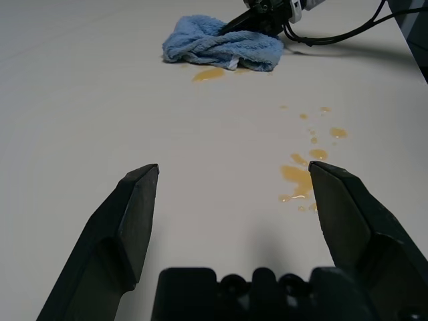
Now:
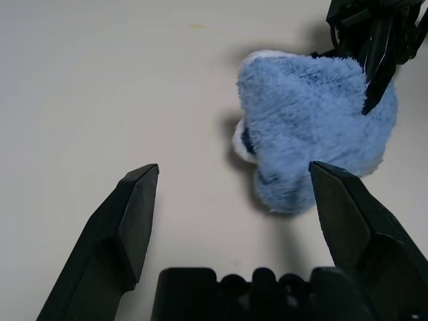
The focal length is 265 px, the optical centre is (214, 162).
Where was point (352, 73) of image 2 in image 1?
moved
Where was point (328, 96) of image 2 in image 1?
moved
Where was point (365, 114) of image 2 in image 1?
moved
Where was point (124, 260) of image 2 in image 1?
on the gripper
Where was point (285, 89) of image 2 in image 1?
moved
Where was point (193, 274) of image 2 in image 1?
on the gripper
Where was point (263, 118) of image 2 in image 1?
moved
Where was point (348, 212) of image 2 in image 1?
on the gripper
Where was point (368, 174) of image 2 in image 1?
hidden
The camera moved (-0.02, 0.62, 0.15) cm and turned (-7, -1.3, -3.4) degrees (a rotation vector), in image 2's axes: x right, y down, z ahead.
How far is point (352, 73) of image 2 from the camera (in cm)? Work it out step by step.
In image 1: it moved, so can't triangulate
Depth ≈ 16.5 cm
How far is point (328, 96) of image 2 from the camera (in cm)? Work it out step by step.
In image 1: it moved, so can't triangulate
Depth ≈ 16.2 cm
